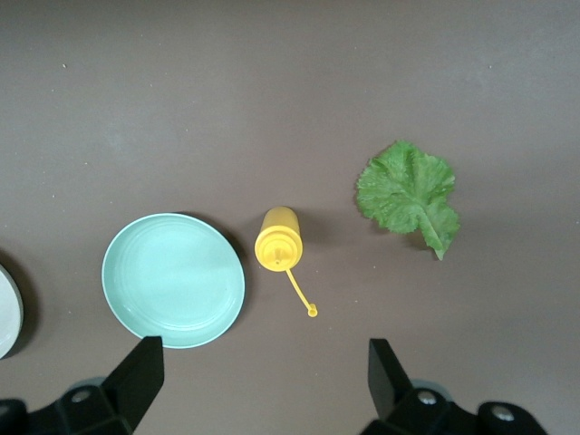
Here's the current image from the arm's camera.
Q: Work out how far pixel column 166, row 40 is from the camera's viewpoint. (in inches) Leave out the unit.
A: 17.3
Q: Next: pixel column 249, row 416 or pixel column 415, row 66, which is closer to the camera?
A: pixel column 415, row 66
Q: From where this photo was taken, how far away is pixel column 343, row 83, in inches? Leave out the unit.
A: 17.5
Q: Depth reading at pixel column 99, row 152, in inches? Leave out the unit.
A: 18.6
